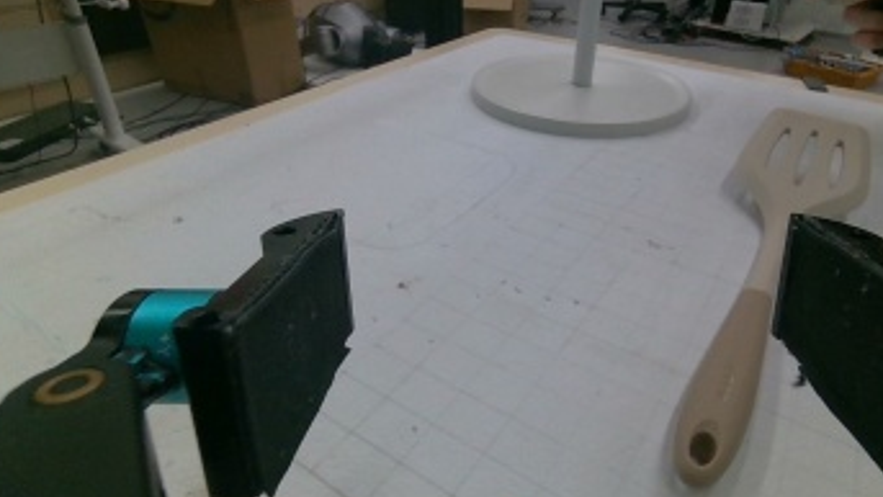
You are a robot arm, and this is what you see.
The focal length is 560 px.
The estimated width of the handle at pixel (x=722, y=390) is 2 centimetres.
